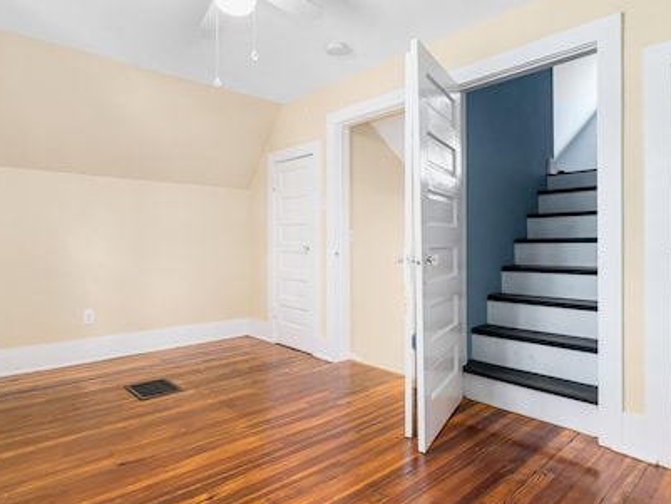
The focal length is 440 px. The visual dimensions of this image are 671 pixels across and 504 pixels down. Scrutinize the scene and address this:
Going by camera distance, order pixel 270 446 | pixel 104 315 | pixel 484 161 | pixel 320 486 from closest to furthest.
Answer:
pixel 320 486 → pixel 270 446 → pixel 484 161 → pixel 104 315

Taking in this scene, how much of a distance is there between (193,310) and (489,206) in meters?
2.93

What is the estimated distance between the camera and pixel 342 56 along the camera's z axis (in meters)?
3.14

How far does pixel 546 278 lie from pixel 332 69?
7.32 ft

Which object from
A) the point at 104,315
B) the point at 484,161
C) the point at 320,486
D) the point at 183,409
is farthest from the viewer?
the point at 104,315

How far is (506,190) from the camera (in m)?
3.46

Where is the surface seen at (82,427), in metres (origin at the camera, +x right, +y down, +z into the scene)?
(-1.40, 0.97, 2.42)

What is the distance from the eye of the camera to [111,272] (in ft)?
12.6

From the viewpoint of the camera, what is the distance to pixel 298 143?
160 inches

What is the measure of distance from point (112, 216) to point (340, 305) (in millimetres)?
2181

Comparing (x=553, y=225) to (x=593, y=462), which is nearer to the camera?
(x=593, y=462)

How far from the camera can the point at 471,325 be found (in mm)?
3055

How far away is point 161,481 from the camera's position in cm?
190

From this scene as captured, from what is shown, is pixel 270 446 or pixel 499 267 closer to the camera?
pixel 270 446

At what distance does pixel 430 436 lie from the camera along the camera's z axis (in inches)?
87.3

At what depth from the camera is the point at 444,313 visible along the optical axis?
2523 mm

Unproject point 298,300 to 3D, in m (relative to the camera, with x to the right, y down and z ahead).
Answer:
(-0.35, 0.45, 4.11)

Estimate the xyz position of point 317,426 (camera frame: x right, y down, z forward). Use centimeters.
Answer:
(-10, 96, 246)

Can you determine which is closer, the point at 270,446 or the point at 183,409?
the point at 270,446

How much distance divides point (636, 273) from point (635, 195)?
373mm

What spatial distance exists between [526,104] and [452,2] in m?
1.62

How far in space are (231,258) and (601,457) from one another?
11.7 feet

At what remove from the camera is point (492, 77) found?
2583 millimetres
